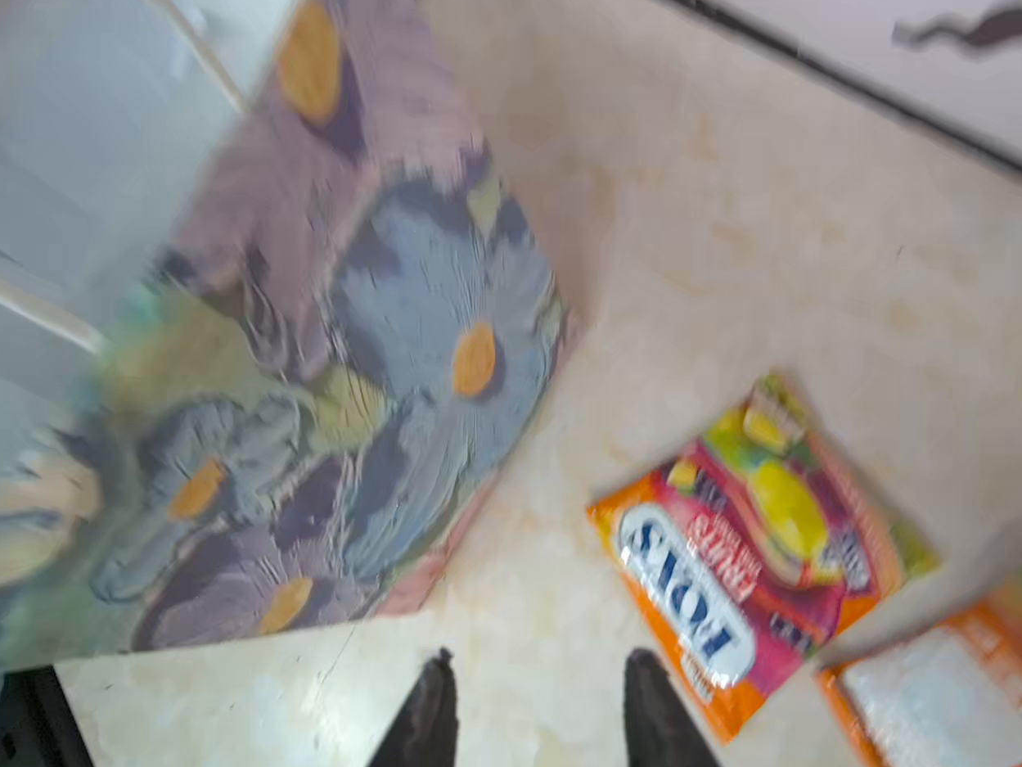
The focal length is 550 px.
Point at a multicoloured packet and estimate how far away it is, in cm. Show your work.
Position in the image: (758, 549)
Edges: (653, 630), (847, 464)
Span in the image = sqrt((847 - 653)^2 + (630 - 464)^2) = 255 px
True span ≈ 14.8 cm
Distance from the camera = focal length * true span / span in the image = 550 * 14.8 / 255 = 31.9 cm
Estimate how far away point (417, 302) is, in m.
0.222
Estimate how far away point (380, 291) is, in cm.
20.1
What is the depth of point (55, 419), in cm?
12.1
